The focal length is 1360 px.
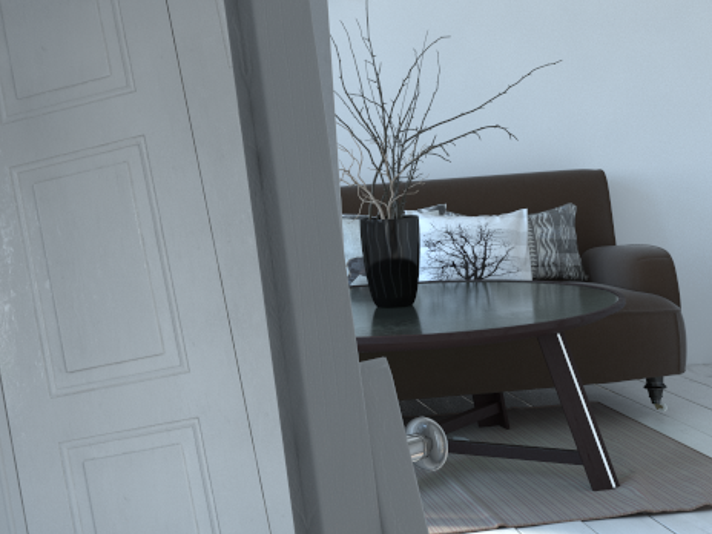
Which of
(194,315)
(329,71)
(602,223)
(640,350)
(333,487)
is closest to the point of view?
(194,315)

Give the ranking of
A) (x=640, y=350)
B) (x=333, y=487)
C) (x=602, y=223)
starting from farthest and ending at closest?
(x=602, y=223) > (x=640, y=350) > (x=333, y=487)

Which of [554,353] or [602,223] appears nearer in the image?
[554,353]

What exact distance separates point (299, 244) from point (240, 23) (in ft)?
0.37

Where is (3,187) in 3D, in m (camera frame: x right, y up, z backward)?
(-0.15, 0.03, -0.56)

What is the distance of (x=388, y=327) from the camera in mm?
3722

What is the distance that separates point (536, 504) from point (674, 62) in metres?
2.51

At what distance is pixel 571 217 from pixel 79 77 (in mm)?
4717

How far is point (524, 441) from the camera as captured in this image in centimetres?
452

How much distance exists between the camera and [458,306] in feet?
13.4

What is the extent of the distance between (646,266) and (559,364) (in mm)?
1075

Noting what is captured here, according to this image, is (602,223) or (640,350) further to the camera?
(602,223)

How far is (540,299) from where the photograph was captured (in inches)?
163

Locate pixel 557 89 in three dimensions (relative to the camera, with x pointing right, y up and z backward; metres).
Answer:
(0.80, 0.71, -5.56)

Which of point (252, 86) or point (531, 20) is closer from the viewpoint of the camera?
point (252, 86)

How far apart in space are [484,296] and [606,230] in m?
1.24

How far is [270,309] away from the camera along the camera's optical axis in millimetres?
662

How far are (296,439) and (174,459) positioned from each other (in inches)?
3.0

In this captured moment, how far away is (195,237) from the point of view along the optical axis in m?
0.63

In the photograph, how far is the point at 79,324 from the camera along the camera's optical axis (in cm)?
58

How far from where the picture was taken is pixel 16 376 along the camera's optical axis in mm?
559

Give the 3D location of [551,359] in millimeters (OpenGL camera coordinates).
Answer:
(539, -256, -3900)

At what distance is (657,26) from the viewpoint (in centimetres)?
562
